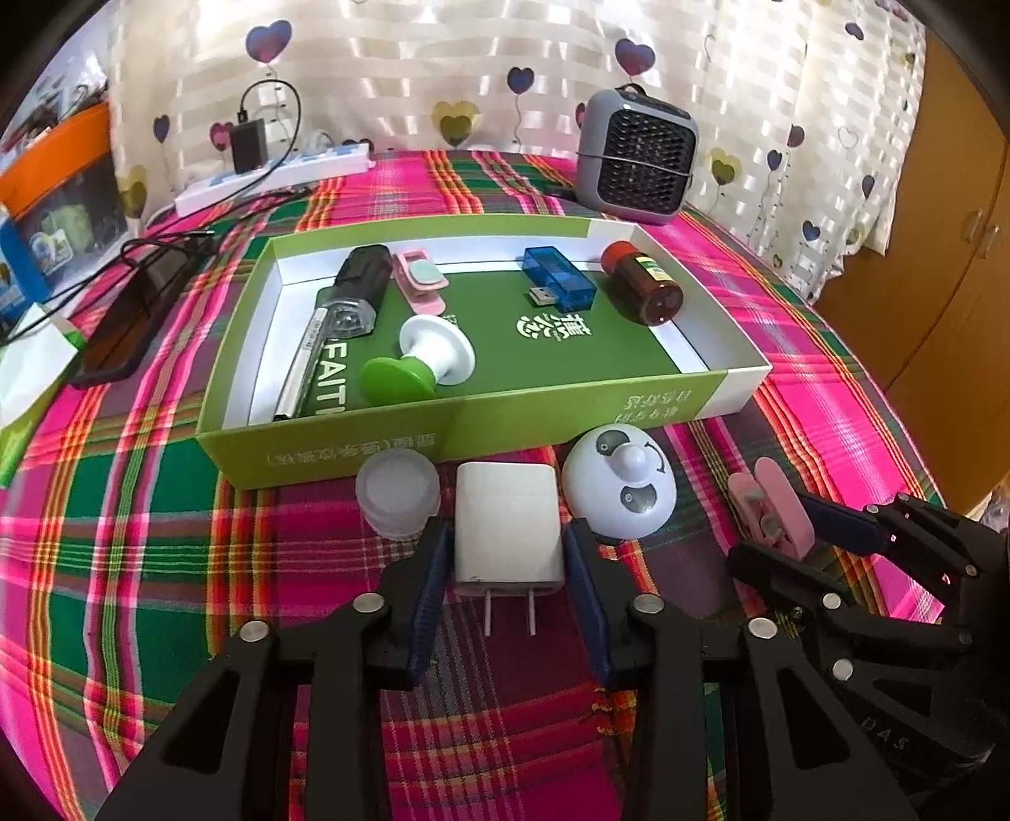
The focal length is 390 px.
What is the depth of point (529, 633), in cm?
10.8
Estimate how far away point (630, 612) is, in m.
0.073
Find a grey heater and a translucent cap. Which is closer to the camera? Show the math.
Grey heater: pixel (636, 165), depth ~ 27.8 cm
Translucent cap: pixel (398, 493), depth ~ 11.5 cm
Comparison: 11.5 < 27.8
Closer: translucent cap
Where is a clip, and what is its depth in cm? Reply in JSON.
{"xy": [767, 506], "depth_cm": 12.4}
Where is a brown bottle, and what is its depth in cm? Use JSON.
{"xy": [642, 290], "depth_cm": 19.5}
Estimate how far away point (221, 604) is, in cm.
9.7
